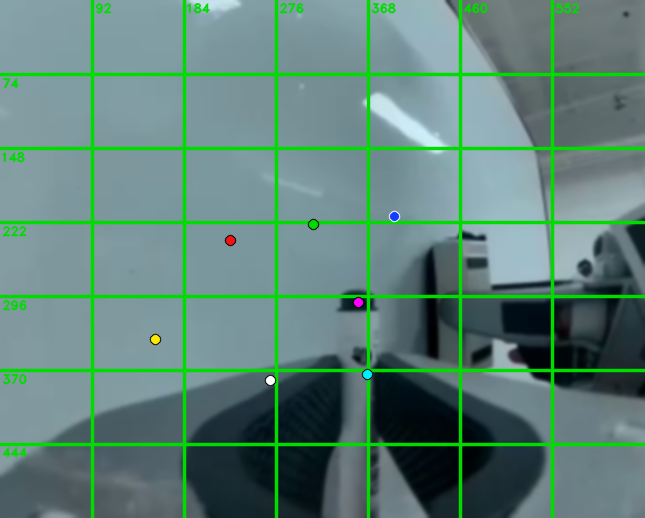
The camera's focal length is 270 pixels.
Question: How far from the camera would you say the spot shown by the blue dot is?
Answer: It's about 0.192 m away.

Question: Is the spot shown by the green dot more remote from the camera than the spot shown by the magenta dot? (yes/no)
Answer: Yes

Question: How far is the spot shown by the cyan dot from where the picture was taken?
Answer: 0.109 m.

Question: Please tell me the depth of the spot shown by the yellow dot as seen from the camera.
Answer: It's 0.101 m away.

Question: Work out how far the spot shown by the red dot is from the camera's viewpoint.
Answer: About 0.121 m from the camera.

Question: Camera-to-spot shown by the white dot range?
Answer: The camera is 0.089 m from the spot shown by the white dot.

